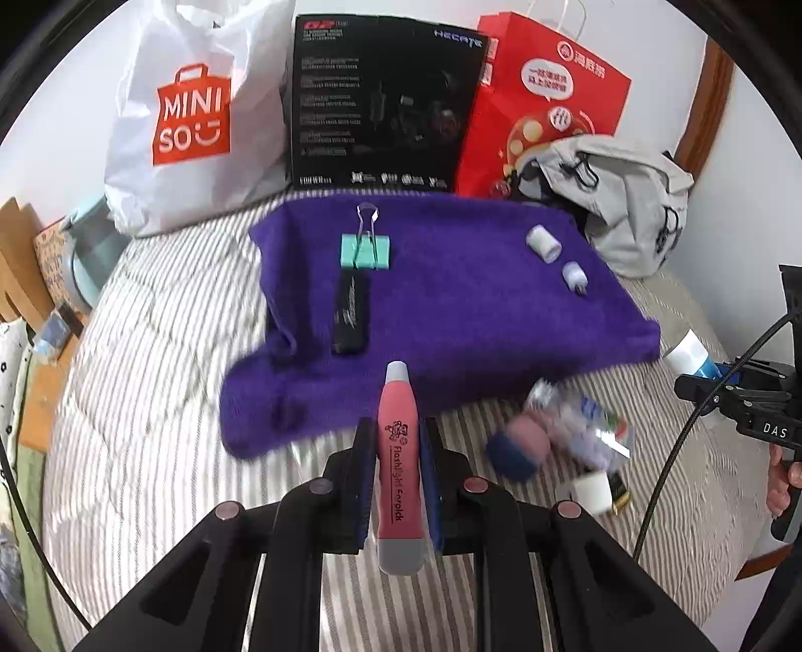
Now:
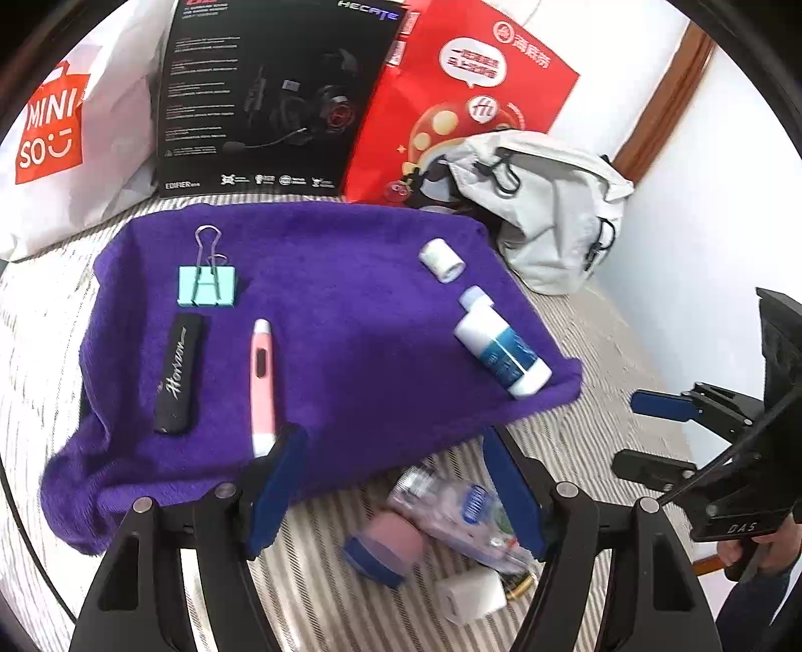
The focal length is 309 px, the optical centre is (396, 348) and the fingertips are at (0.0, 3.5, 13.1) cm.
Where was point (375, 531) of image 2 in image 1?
[515, 427]
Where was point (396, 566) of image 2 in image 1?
[532, 458]
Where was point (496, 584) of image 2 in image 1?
[605, 483]
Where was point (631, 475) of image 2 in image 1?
[689, 395]
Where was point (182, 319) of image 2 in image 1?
[348, 273]
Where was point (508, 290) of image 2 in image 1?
[597, 266]
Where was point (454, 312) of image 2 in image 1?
[558, 282]
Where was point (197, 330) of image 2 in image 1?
[363, 280]
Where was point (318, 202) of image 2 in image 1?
[440, 196]
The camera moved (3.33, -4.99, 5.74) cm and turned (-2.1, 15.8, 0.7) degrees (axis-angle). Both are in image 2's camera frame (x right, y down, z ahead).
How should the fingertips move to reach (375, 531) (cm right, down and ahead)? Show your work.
In image 1: (515, 427)
Lens distortion: too large to triangulate
Estimated depth ≈ 13.4 cm
Right of the camera ≈ -1.1 cm
Down from the camera ≈ 9.1 cm
From the fingertips = (right, down, depth) − fingertips = (-1.1, 9.1, 13.4) − (0.0, 3.5, 13.1) = (-1.1, 5.6, 0.3) cm
Between the fingers? no
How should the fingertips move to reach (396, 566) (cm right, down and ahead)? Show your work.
In image 1: (532, 458)
Lens distortion: too large to triangulate
Estimated depth ≈ 12.4 cm
Right of the camera ≈ 0.0 cm
Down from the camera ≈ 10.7 cm
From the fingertips = (right, down, depth) − fingertips = (0.0, 10.7, 12.4) − (0.0, 3.5, 13.1) = (0.0, 7.2, -0.7) cm
Between the fingers? no
